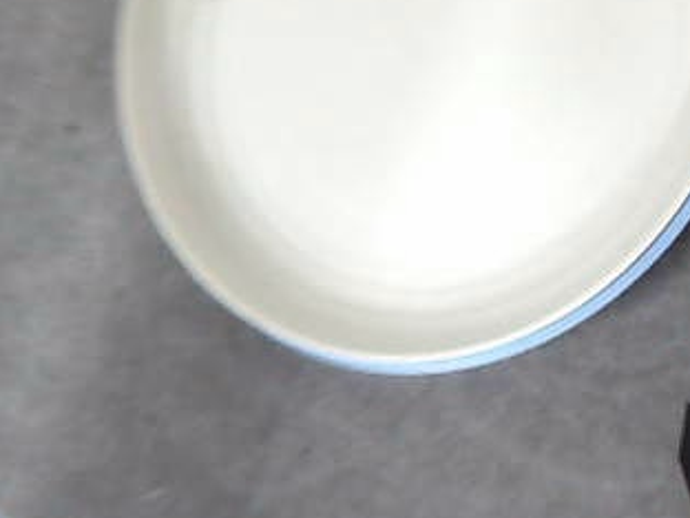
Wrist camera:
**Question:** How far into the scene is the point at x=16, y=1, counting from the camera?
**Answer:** 421 mm

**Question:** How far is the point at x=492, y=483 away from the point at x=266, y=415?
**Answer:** 82 mm

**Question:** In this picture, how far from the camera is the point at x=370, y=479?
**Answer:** 320 mm

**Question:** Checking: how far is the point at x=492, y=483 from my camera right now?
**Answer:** 301 mm

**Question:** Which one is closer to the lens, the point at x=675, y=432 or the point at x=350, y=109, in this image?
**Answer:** The point at x=675, y=432

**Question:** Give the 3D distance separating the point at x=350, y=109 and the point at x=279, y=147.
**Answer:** 29 mm

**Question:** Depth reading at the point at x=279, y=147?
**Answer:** 338 mm

